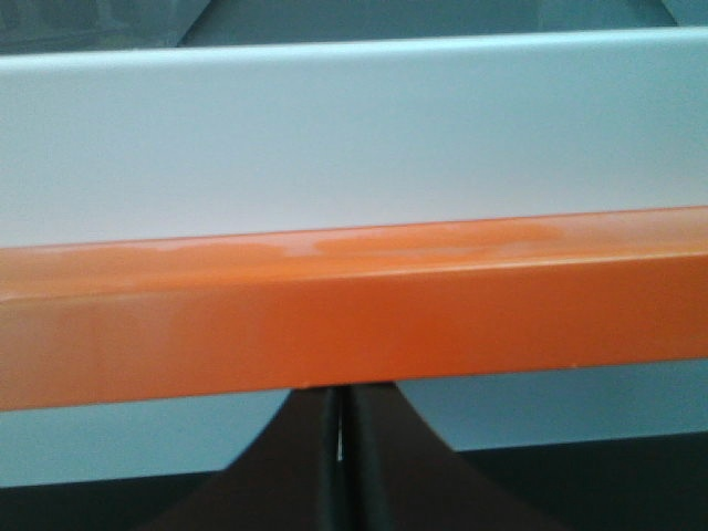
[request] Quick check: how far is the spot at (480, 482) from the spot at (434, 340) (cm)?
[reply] 3.0 centimetres
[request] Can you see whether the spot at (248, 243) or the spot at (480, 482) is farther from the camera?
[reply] The spot at (248, 243)
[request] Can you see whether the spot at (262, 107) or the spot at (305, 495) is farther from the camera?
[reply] The spot at (262, 107)
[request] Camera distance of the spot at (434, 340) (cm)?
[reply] 9.5 centimetres
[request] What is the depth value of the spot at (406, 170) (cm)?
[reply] 12.3 centimetres
